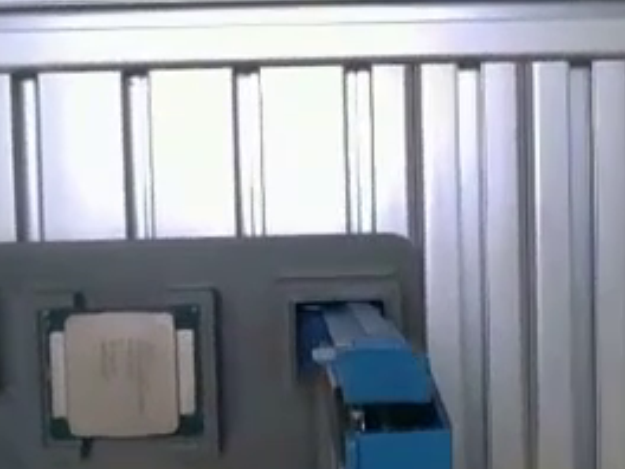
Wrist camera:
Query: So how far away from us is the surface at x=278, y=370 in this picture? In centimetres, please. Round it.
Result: 33cm
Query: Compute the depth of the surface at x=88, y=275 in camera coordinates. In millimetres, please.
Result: 326mm
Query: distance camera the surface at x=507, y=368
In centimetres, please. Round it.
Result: 33cm
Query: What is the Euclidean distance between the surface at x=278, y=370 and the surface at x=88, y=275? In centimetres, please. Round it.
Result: 7cm
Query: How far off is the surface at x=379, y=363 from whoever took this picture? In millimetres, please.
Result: 178mm
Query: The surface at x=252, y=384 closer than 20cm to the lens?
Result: no
